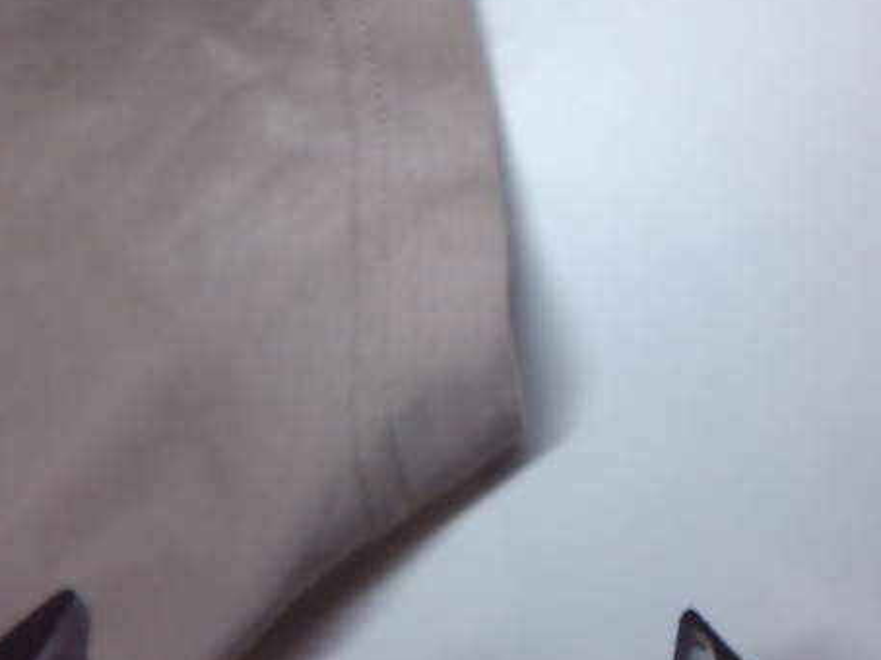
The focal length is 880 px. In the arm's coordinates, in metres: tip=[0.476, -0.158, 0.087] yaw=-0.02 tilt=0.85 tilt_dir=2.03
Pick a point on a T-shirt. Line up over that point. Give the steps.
T-shirt: at (119, 243)
Going straight down, the gripper lands at: (537, 571)
Gap right in the picture ~ -0.089 m
Gap up in the picture ~ 0.057 m
Picture right, in the arm's axes = (cos(yaw), sin(yaw)) = (cos(-0.02), sin(-0.02)) = (1.000, -0.020)
Picture up, in the arm's axes = (-sin(yaw), cos(yaw)) = (0.020, 1.000)
Move = gap right * picture right + gap up * picture up = -0.089 * (1.000, -0.020) + 0.057 * (0.020, 1.000) = (-0.088, 0.059) m
Target = tip + move = (0.476, -0.158) + (-0.088, 0.059) = (0.388, -0.099) m
Distance to move = sqrt((-0.088)**2 + 0.059**2) = 0.106 m
Lined up to begin with (within 0.02 m)? 0.106 >= 0.02, so no
